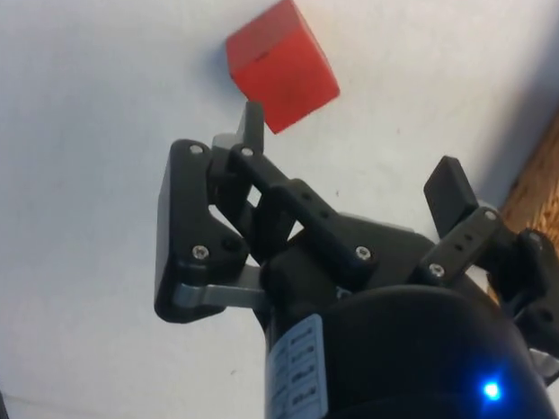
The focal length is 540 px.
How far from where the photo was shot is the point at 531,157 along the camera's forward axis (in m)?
0.436

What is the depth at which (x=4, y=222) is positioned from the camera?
422 mm

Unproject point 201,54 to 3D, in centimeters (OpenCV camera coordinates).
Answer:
(-5.0, -10.0, 35.7)

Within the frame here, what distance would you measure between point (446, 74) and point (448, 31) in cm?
3.0

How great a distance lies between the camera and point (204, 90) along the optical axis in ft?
1.223

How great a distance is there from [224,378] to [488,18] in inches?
16.64

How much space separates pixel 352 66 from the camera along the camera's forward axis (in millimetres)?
375

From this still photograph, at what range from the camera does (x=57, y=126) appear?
0.377 meters

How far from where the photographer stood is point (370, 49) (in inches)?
14.52

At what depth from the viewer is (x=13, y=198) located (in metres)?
0.409

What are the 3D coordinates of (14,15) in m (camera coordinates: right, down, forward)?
(-0.157, -0.115, 0.330)

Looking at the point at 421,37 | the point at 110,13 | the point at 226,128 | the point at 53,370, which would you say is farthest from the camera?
the point at 53,370

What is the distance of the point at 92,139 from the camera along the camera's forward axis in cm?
38.6

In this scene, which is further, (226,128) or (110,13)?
(226,128)

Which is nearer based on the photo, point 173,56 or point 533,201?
point 173,56

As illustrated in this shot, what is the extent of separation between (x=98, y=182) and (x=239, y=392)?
1.006ft

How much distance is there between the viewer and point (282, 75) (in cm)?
31.5

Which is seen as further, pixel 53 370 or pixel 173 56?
pixel 53 370

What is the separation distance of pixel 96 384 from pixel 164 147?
297 mm

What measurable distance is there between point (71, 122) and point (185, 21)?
0.107 meters

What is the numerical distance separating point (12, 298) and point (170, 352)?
0.155 m

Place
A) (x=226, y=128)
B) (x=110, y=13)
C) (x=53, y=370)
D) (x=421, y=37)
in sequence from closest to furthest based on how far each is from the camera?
(x=110, y=13), (x=421, y=37), (x=226, y=128), (x=53, y=370)

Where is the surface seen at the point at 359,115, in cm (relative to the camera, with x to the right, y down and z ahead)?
(5.9, -6.8, 39.9)
